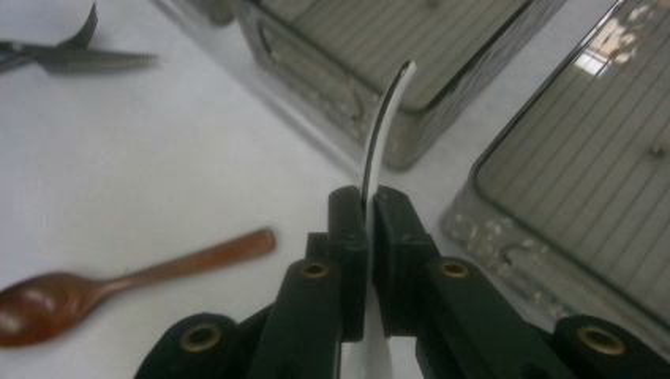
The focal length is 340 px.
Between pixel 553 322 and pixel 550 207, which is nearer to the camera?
pixel 553 322

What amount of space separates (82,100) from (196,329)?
29.2cm

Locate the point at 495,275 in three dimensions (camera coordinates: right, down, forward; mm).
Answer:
(92, 49, 197)

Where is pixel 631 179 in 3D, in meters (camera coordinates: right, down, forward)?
(0.185, -0.007, 0.213)

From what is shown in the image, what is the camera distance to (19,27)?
0.298 metres

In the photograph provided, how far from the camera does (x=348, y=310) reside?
7.2 centimetres

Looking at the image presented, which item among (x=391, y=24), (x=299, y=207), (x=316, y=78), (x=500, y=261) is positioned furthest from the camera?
(x=391, y=24)

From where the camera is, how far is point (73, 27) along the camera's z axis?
0.294m

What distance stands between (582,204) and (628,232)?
2.9 cm

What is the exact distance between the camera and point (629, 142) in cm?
22.0

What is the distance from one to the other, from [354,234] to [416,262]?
0.014m

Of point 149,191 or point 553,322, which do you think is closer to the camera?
point 553,322

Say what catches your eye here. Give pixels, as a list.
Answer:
- white spoon (384, 119)

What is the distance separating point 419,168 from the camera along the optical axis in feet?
0.743

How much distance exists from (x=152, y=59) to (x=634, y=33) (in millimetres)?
360

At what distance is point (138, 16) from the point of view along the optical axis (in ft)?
0.957

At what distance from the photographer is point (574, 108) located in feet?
0.758

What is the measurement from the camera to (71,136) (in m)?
0.259
